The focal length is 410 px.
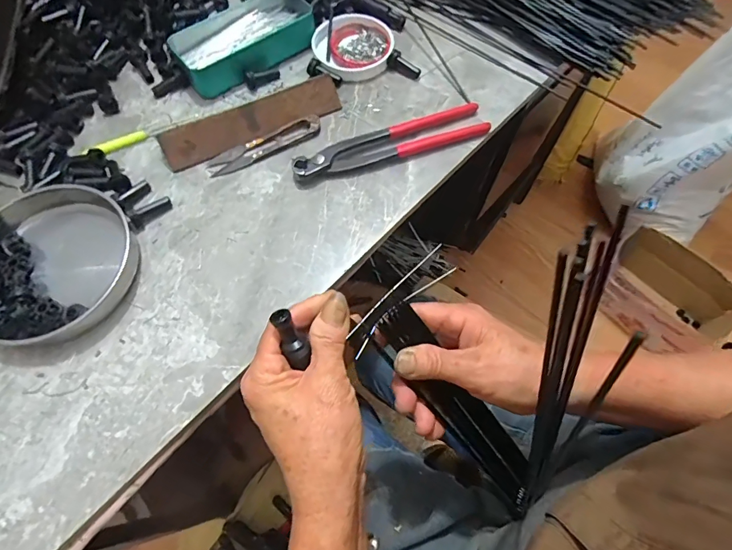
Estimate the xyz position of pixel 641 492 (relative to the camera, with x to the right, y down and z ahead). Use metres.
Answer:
(0.162, 0.128, 0.243)

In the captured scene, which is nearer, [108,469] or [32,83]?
[108,469]

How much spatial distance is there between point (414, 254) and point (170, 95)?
81.2 centimetres

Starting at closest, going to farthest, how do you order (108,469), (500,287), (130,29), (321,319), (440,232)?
(321,319) < (108,469) < (130,29) < (440,232) < (500,287)

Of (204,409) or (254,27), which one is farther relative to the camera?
(254,27)

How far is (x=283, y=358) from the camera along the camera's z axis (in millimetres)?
257

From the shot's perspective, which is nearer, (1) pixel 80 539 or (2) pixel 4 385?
(1) pixel 80 539

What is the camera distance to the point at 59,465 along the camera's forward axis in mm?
299

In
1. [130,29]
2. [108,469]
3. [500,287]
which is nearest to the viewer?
[108,469]

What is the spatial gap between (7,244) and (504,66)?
52.5 cm

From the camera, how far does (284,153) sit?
41.7cm

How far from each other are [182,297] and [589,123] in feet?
3.67

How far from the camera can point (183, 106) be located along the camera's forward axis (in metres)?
0.45

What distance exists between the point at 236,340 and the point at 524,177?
88.3 cm

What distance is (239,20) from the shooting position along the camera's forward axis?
479 mm

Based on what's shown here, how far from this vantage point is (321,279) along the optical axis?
14.02 inches

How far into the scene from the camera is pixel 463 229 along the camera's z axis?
3.476 feet

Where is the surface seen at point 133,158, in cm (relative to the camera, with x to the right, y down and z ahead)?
(-23.5, -11.8, 41.9)

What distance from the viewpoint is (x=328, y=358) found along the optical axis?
0.826 feet

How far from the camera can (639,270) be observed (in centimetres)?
119.4

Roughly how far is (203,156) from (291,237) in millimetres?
129

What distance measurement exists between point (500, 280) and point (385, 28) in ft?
2.92

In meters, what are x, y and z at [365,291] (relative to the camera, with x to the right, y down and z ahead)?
(-0.001, 0.046, 1.167)
